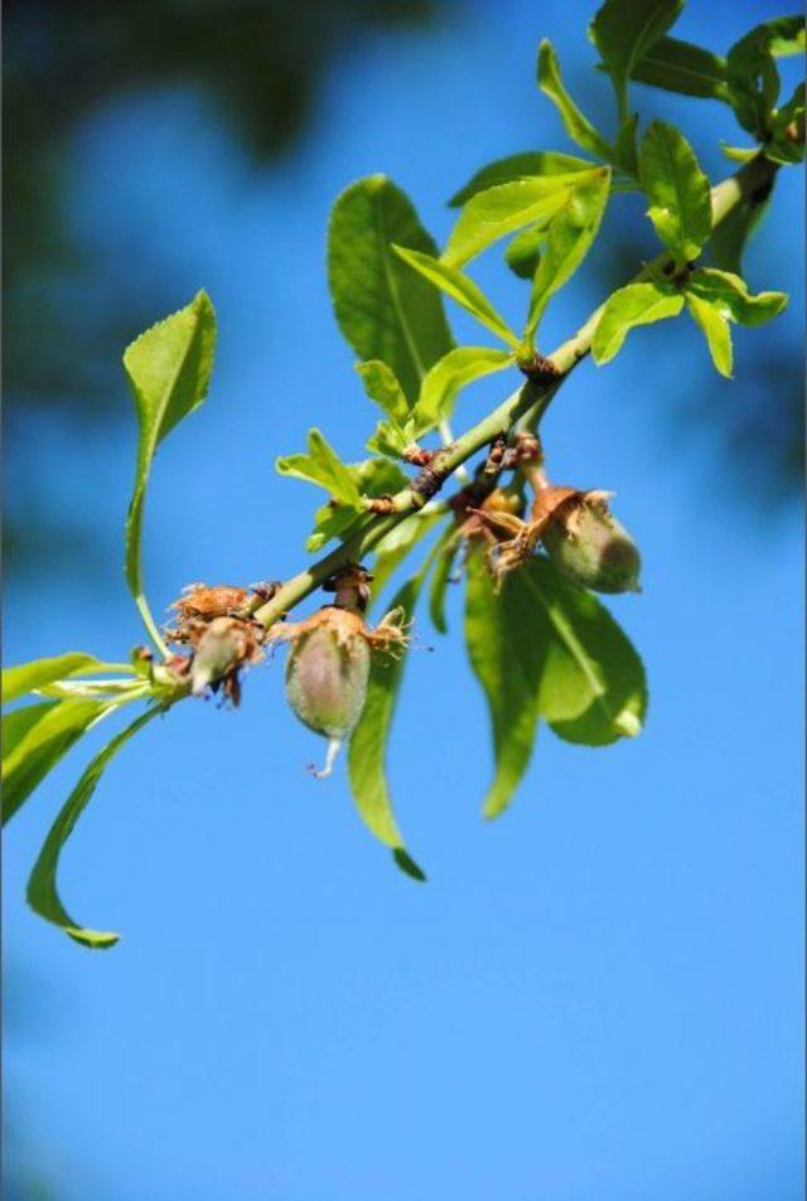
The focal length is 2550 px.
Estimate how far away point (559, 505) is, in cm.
27.8
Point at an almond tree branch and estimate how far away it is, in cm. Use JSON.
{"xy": [501, 415], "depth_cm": 27.4}
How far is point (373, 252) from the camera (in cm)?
29.7
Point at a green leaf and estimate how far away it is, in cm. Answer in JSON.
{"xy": [162, 408], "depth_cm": 27.6}
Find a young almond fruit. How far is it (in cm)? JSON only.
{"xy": [334, 660], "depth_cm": 26.0}
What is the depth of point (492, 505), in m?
0.289
